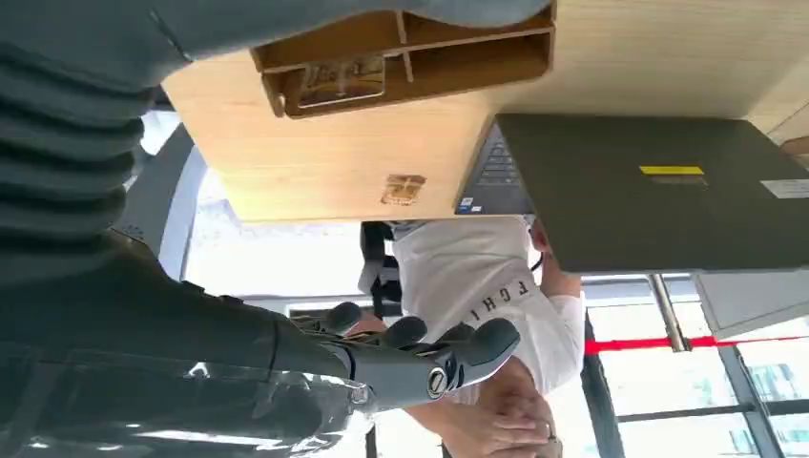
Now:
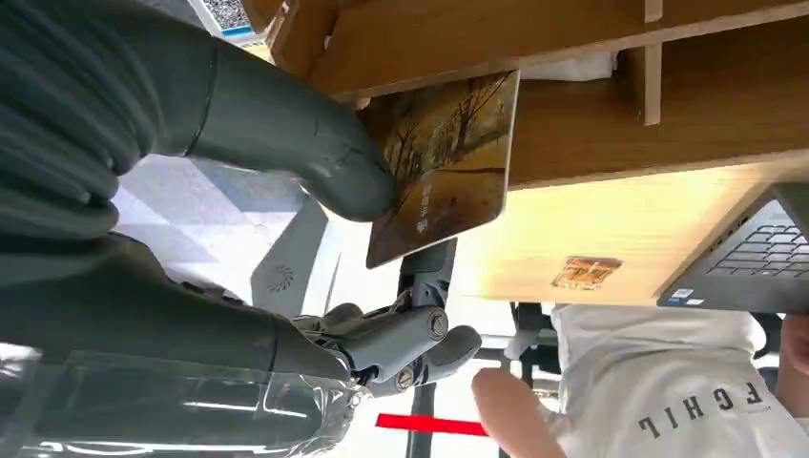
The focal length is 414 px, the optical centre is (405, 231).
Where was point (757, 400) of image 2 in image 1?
[525, 283]
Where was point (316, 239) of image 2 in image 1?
[165, 196]
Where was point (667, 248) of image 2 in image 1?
[450, 165]
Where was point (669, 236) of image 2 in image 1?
[449, 155]
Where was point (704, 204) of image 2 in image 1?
[463, 129]
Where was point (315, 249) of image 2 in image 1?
[165, 206]
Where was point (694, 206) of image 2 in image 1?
[458, 131]
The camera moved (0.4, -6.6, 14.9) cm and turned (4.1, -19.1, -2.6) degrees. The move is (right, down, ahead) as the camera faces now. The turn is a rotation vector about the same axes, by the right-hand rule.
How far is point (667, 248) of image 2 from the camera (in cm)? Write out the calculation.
In image 1: (450, 165)
Lens distortion: small
With the camera's turn undone = (450, 165) rotated by (-4.1, 19.1, 2.6) degrees = (602, 196)
Parallax in x = 602 - 667 = -65 px
Pixels from centre = 602 - 405 = 197 px
Depth = (focal length * move right - pixels from centre * move ahead) / parallax = (414 * 0.4 - 197 * 14.9) / (-65) = (165.6 - 2935.3) / (-65) = -2769.7 / (-65) = 42.6 cm
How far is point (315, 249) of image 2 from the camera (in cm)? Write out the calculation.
In image 1: (165, 206)
Lens distortion: small
With the camera's turn undone = (165, 206) rotated by (-4.1, 19.1, 2.6) degrees = (325, 230)
Parallax in y = 230 - 249 = -19 px
Pixels from centre = 230 - 231 = -1 px
Depth = (focal length * move down - pixels from centre * move ahead) / parallax = (414 * (-6.6) - (-1) * 14.9) / (-19) = (-2732.4 - (-14.9)) / (-19) = -2717.5 / (-19) = 143.0 cm
